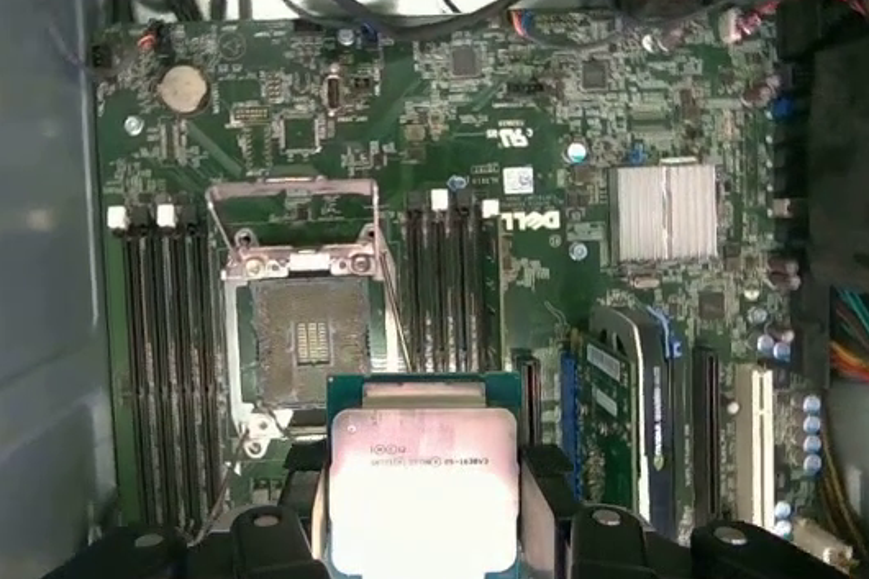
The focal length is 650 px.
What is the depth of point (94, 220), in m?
0.28
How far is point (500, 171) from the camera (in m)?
0.29
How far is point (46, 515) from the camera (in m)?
0.24
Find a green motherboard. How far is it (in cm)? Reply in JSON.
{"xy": [348, 202], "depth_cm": 29.1}
